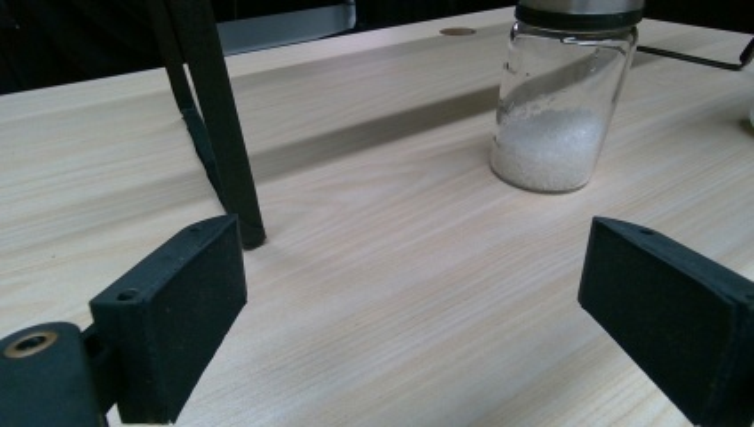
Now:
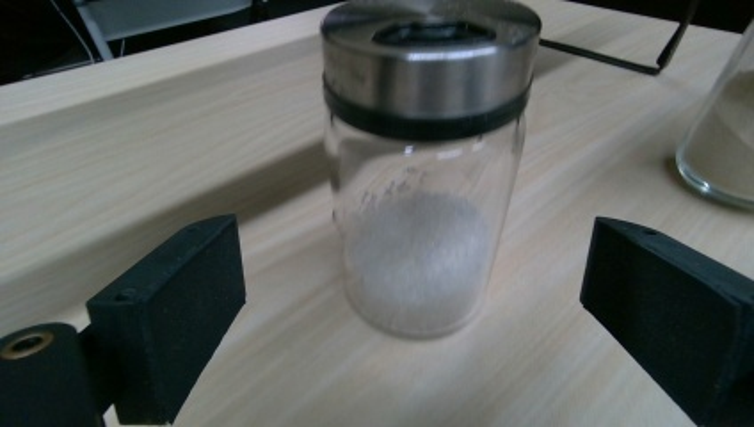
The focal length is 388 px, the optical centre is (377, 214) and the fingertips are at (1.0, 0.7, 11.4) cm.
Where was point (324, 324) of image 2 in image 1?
[478, 183]
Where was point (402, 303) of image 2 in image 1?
[538, 161]
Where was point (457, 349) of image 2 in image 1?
[574, 200]
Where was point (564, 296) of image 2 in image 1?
[651, 183]
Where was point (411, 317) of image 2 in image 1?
[543, 174]
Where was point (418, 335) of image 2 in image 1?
[546, 190]
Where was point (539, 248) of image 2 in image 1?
[630, 160]
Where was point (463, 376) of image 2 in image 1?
[576, 211]
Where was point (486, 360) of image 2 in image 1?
[594, 206]
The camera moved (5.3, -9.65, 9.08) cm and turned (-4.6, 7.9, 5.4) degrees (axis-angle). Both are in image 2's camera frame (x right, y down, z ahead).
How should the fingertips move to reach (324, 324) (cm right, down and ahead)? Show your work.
Match in image 1: (478, 183)
Lens distortion: small
Corrected for the turn = (478, 183) rotated by (4.6, -7.9, -5.4) degrees = (419, 146)
Parallax in y = 146 − 324 = -178 px
Pixels from centre = 146 − 214 = -68 px
Depth = (focal length × move down − pixels from centre × move ahead) / parallax = (388 × (-9.65) − (-68) × 9.08) / (-178) = (-3744.2 − (-617.44)) / (-178) = -3126.76 / (-178) = 17.6 cm
Right of the camera = (x − centre x) × depth / focal length = (324 − 377) × 17.6 / 388 = -2.4 cm
Down from the camera = (y − centre y) × depth / focal length = (324 − 214) × 17.6 / 388 = 5.0 cm
From the fingertips = (right, down, depth) − fingertips = (-2.4, 5.0, 17.6) − (1.0, 0.7, 11.4) = (-3.4, 4.3, 6.2) cm
If I closed now, would that point be between the fingertips? no
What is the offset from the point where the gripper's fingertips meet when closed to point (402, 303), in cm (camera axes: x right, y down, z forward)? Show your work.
Match in image 1: (538, 161)
Lens distortion: small
Corrected for the turn = (538, 161) rotated by (4.6, -7.9, -5.4) degrees = (473, 120)
Parallax in y = 120 − 303 = -183 px
Pixels from centre = 120 − 214 = -94 px
Depth = (focal length × move down − pixels from centre × move ahead) / parallax = (388 × (-9.65) − (-94) × 9.08) / (-183) = (-3744.2 − (-853.52)) / (-183) = -2890.68 / (-183) = 15.8 cm
Right of the camera = (x − centre x) × depth / focal length = (402 − 377) × 15.8 / 388 = 1.0 cm
Down from the camera = (y − centre y) × depth / focal length = (303 − 214) × 15.8 / 388 = 3.6 cm
From the fingertips = (right, down, depth) − fingertips = (1.0, 3.6, 15.8) − (1.0, 0.7, 11.4) = (0.0, 2.9, 4.4) cm
If I closed now, would that point be between the fingertips? no
